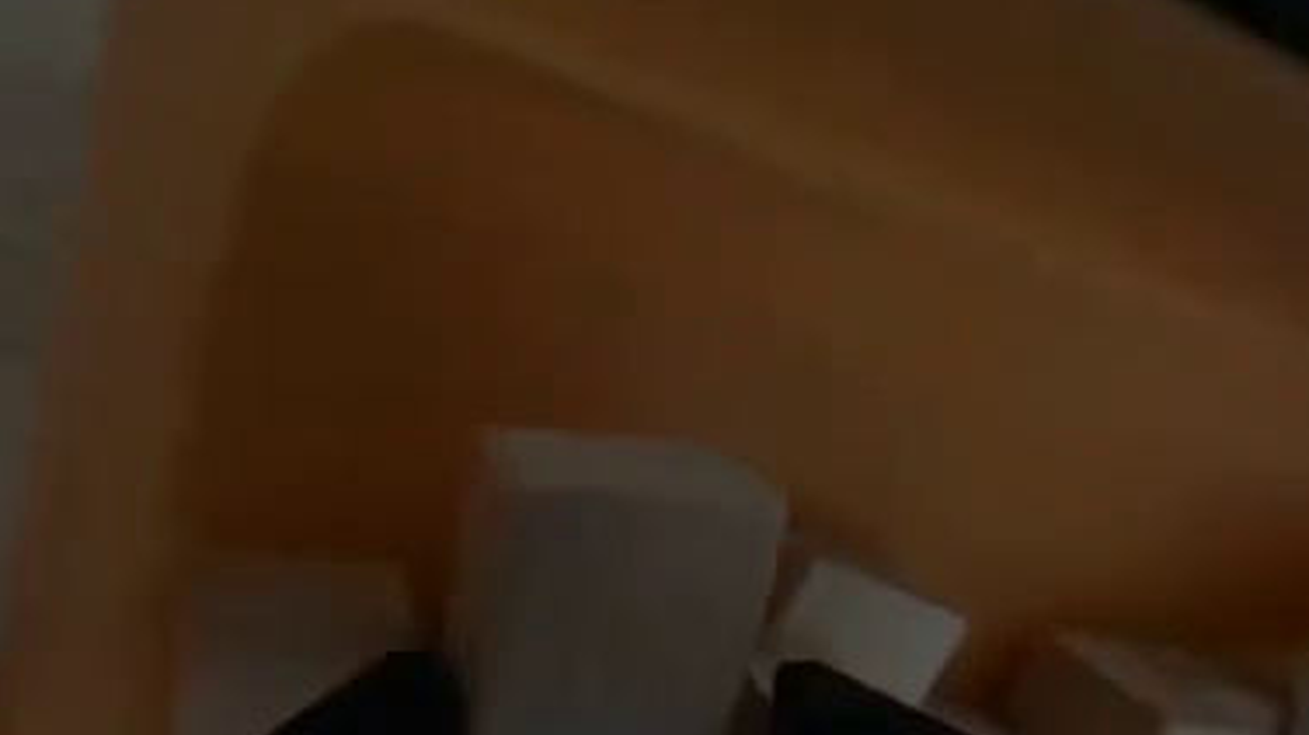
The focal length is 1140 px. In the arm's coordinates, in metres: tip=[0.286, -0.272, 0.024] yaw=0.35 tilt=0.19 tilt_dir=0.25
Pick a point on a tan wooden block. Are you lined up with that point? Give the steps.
Tan wooden block: at (590, 656)
Going straight down, the gripper lands at: (619, 696)
Offset right in the picture ~ -0.005 m
Offset up in the picture ~ 0.008 m
Picture right, in the arm's axes = (cos(yaw), sin(yaw)) = (cos(0.35), sin(0.35)) = (0.939, 0.343)
Picture up, in the arm's axes = (-sin(yaw), cos(yaw)) = (-0.343, 0.939)
Move = offset right * picture right + offset up * picture up = -0.005 * (0.939, 0.343) + 0.008 * (-0.343, 0.939) = (-0.007, 0.006) m
Goal = tip + move = (0.286, -0.272) + (-0.007, 0.006) = (0.279, -0.266) m
Distance to move = sqrt((-0.007)**2 + 0.006**2) = 0.009 m
Lined up (within 0.02 m)? 0.009 < 0.02, so yes
